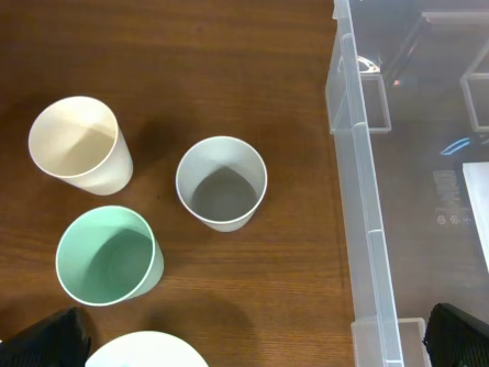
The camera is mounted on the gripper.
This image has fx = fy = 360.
Query: With the wrist camera held in place, toward which side should the mint green plastic cup at (109, 253) be moved to centre it horizontally in the image?
A) right B) left
Result: A)
Query: In the image, to move the mint green plastic cup at (109, 253) to the white cup at (79, 153), is the direction down or up?
A) down B) up
Result: B)
Query: Spatially speaking, is the gripper on the right-hand side of the white cup at (79, 153)?
A) Yes B) No
Result: A)
